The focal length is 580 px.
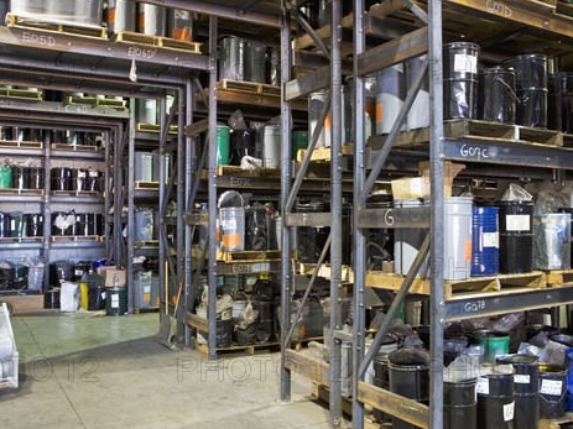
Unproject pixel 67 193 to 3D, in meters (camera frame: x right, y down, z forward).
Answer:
(-4.36, -0.42, 11.54)

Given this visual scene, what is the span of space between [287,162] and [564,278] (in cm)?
241

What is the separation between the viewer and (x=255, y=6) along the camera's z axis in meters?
5.55

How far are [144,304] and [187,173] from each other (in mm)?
3659

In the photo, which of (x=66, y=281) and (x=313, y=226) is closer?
(x=313, y=226)

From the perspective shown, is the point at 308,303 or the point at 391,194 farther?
the point at 308,303

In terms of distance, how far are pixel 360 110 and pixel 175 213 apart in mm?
5356

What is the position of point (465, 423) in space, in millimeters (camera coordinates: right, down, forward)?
(1133, 1320, 3634)

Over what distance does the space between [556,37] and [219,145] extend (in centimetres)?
381

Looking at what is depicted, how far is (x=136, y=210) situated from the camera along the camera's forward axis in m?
10.5

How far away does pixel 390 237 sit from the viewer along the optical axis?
4651 millimetres

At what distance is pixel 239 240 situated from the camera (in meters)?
6.62

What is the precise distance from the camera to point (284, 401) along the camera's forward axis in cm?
503

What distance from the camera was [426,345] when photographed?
4699 mm

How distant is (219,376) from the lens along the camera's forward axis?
5898 millimetres

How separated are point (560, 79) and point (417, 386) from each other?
263 cm

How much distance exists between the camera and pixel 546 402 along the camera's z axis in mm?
4305

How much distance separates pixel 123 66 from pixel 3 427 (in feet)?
14.7

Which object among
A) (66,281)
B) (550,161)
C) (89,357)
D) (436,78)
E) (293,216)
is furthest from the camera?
(66,281)

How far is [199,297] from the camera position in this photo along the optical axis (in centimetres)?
758

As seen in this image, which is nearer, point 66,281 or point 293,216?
point 293,216

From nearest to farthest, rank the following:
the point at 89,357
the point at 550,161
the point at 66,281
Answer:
the point at 550,161 → the point at 89,357 → the point at 66,281

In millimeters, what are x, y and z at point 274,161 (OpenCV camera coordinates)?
(-149, -642, 6936)
